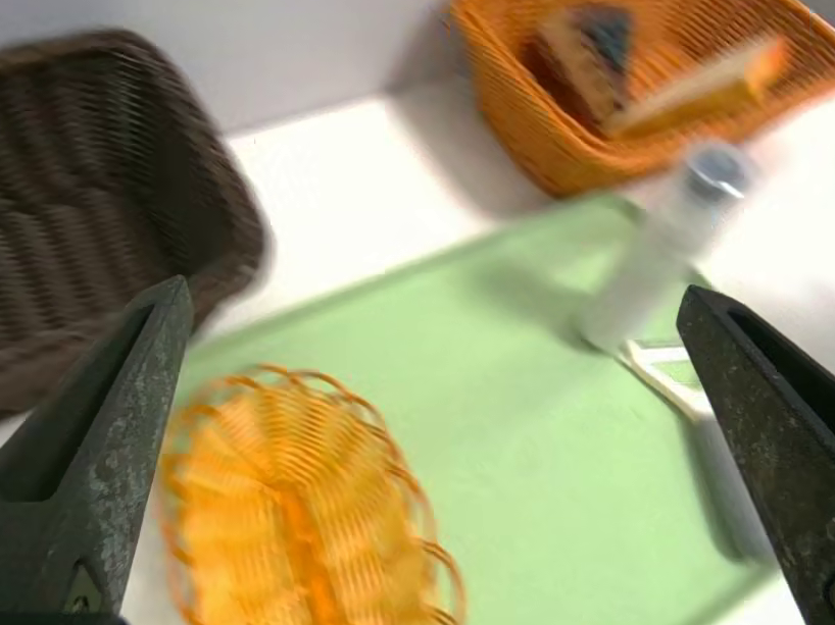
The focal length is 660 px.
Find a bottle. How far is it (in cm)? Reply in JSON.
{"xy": [708, 184], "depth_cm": 31.0}
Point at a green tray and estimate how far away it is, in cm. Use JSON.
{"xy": [545, 449], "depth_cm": 39.0}
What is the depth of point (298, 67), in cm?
48.0
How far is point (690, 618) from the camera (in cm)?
34.8
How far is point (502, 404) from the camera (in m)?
0.404
